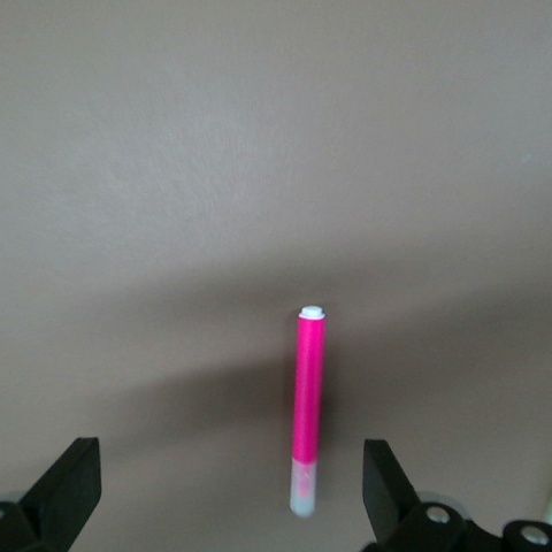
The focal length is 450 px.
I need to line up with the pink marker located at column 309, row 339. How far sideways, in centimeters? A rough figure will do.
4 cm to the right.
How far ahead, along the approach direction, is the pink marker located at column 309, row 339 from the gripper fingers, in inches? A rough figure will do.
4 in.
